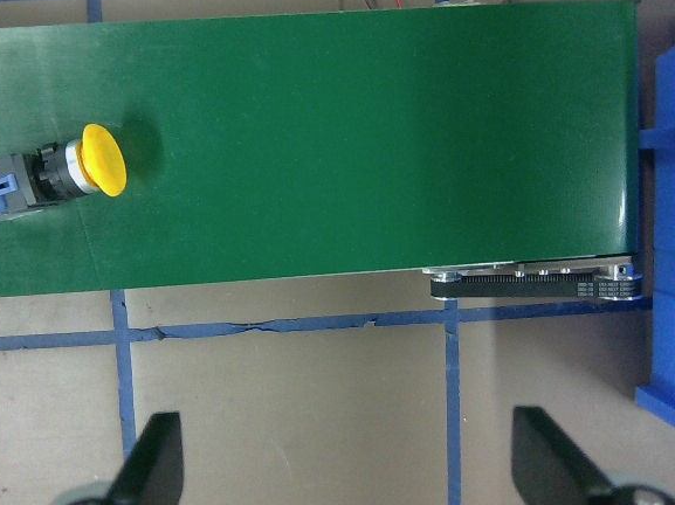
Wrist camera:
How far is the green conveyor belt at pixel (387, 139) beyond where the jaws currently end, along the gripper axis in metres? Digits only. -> 0.153
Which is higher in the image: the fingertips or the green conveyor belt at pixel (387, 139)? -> the green conveyor belt at pixel (387, 139)
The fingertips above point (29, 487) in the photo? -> yes
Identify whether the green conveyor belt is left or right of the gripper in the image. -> right
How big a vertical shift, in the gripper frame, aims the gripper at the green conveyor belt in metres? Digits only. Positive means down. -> -0.093
